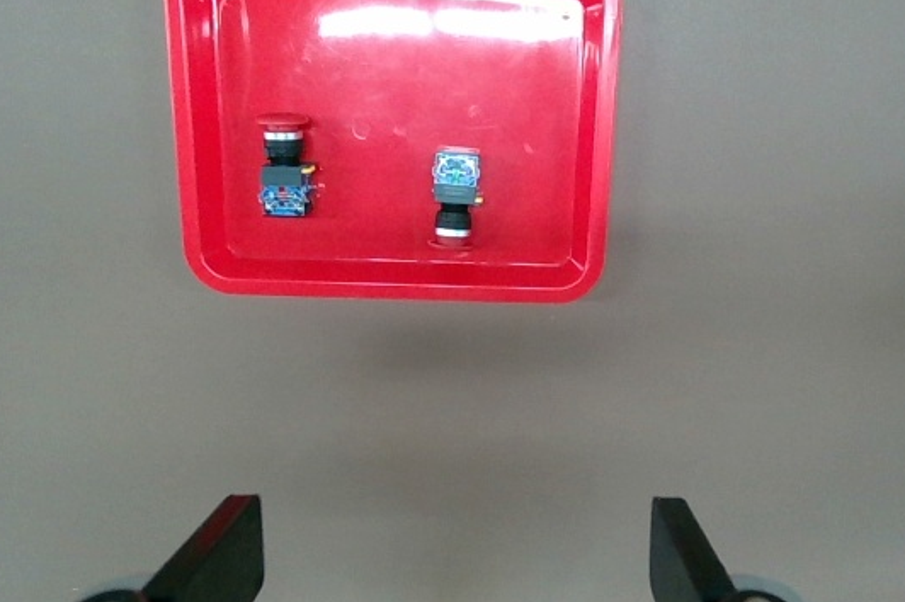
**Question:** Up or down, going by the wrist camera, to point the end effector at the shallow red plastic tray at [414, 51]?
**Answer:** Looks like up.

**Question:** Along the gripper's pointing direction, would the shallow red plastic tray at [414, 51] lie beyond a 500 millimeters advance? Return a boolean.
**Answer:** false

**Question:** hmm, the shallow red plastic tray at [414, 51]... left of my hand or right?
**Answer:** Left!

